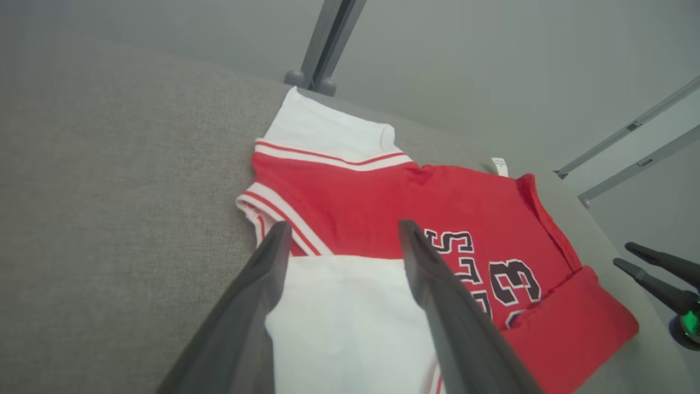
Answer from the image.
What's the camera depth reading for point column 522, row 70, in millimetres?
632 mm.
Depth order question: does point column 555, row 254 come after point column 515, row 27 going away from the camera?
No.
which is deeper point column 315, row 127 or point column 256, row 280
Point column 315, row 127.
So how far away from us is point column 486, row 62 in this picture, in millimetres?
603 mm.
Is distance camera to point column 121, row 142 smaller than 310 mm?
Yes.
